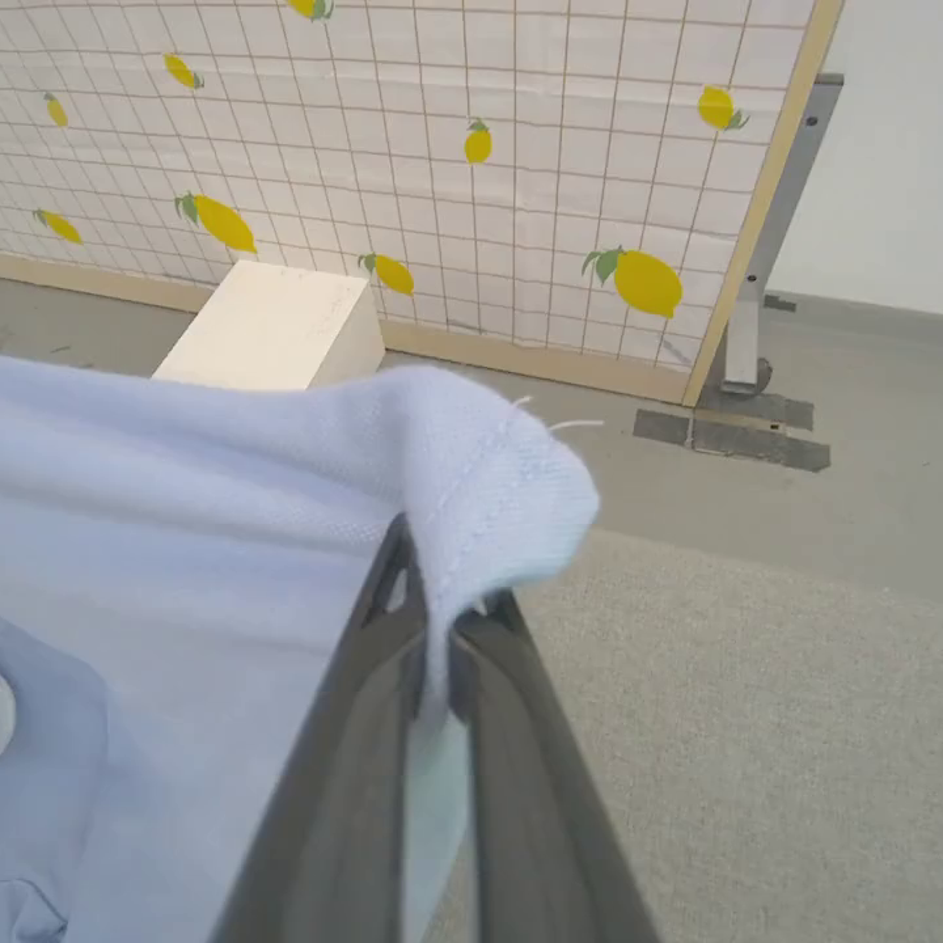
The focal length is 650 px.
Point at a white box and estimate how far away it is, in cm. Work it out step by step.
Location: (277, 329)
Endpoints: (195, 317), (384, 346)
Apparent size = √((384 - 195)² + (346 - 317)²) = 191 px
True size ≈ 27.9 cm
Depth = focal length · true size / apparent size = 650 · 27.9 / 191 = 94.9 cm
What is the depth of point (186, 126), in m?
0.815
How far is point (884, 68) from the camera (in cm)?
67.4
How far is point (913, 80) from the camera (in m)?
0.673
